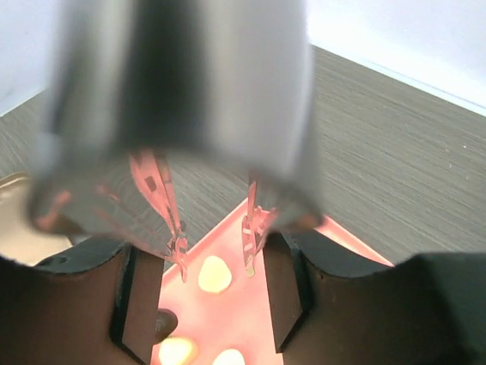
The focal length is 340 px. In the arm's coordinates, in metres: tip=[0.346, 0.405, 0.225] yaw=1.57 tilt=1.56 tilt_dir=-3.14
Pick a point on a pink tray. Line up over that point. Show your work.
Pink tray: at (223, 321)
Going straight down, the gripper lands at: (232, 325)
Gap right in the image: about -0.008 m
Gap up in the image: about 0.004 m
Image right, in the arm's axes = (cos(yaw), sin(yaw)) = (cos(1.57), sin(1.57)) = (0.001, 1.000)
Image up, in the arm's axes = (-sin(yaw), cos(yaw)) = (-1.000, 0.001)
Move = gap right * image right + gap up * image up = -0.008 * (0.001, 1.000) + 0.004 * (-1.000, 0.001) = (-0.004, -0.008) m
New position = tip + move = (0.346, 0.405) + (-0.004, -0.008) = (0.342, 0.397) m
Distance to move = sqrt((-0.004)^2 + (-0.008)^2) = 0.009 m
Already lined up (within 0.02 m)? 0.009 < 0.02, so yes
